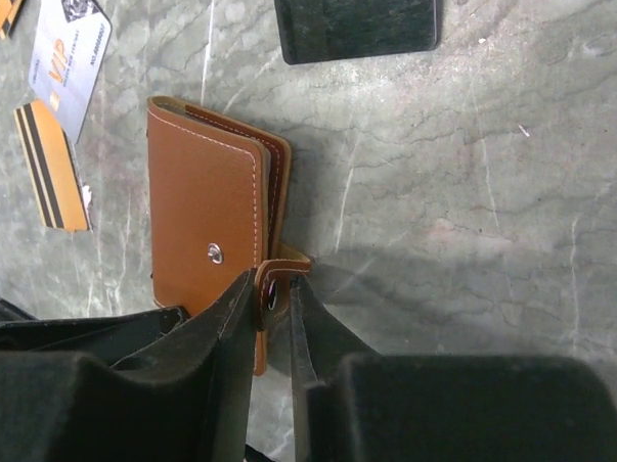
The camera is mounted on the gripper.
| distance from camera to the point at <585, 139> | 10.6 centimeters |
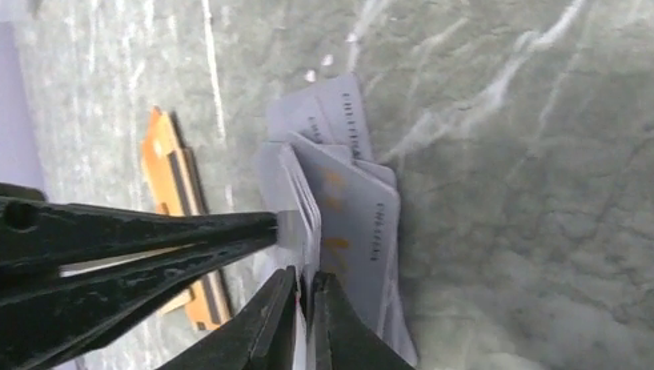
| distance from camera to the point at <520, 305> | 12.8 centimeters |
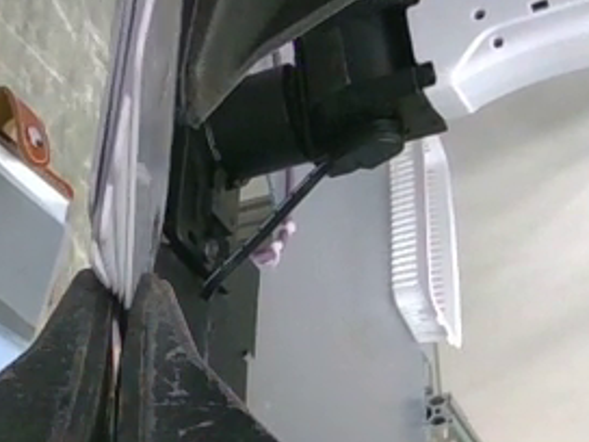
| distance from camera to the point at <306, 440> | 64.1 centimeters |
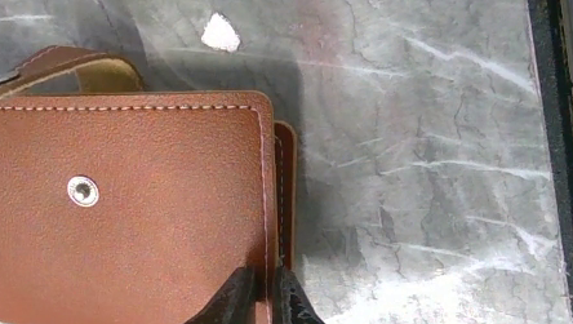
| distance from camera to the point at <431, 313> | 15.3 centimeters |
